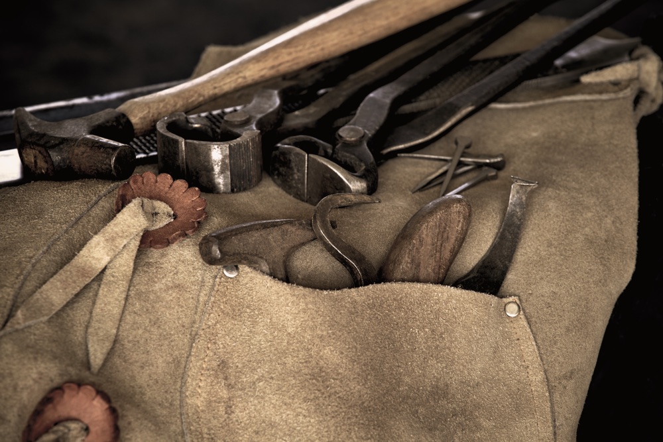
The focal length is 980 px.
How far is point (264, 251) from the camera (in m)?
0.665
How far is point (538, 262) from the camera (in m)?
0.730
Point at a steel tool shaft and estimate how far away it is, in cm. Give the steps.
Position in the image: (500, 244)
Edge pixels: (479, 290), (530, 181)
Size in the image = √((530 - 479)² + (290 - 181)²) = 120 px
Real size ≈ 8.9 cm
Distance = focal length · real size / size in the image = 980 · 8.9 / 120 = 72.7 cm
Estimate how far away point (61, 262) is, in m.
0.646
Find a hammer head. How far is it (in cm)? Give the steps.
Position in the image: (76, 146)
Edge pixels: (16, 142), (133, 151)
Size in the image = √((133 - 16)² + (151 - 142)²) = 117 px
Real size ≈ 8.5 cm
Distance = focal length · real size / size in the image = 980 · 8.5 / 117 = 71.2 cm
